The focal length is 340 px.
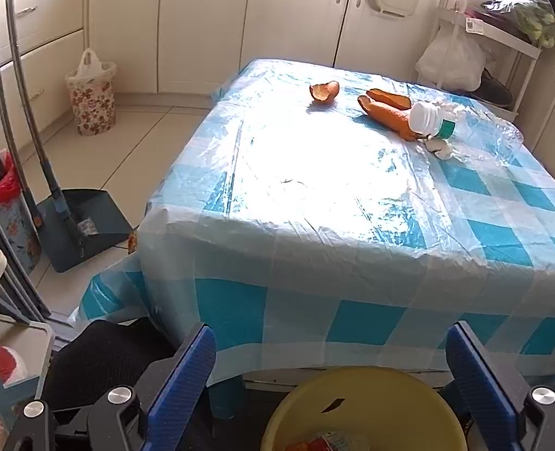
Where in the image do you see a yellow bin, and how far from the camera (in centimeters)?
[433, 434], 31.1 centimeters

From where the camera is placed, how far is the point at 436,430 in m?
0.307

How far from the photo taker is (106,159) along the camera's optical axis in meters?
1.086

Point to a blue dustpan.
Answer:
[83,227]

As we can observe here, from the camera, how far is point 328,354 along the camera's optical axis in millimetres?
286

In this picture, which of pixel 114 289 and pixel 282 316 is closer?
pixel 282 316

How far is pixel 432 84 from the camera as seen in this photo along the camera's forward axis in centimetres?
100.0

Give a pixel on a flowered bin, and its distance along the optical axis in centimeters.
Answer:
[91,98], 110.5 centimeters

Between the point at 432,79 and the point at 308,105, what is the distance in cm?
81.0

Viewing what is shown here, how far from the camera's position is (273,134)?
352mm

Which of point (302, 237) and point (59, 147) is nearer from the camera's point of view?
point (302, 237)

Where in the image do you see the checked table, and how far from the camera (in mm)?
(332, 221), 248 mm

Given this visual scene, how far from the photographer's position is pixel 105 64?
1147 mm

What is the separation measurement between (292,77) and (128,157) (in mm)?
803

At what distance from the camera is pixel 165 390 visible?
0.261ft

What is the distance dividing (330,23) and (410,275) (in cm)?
118.2

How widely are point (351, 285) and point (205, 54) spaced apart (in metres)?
1.291

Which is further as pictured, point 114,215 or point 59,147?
point 59,147

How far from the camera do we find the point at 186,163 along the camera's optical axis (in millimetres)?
287

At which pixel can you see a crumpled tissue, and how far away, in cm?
[441,148], 36.9 cm

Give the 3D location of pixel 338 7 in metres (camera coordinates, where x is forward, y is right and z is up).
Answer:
(1.050, 0.196, 0.816)

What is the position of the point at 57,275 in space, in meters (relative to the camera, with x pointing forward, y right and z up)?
(0.691, -0.549, -0.115)
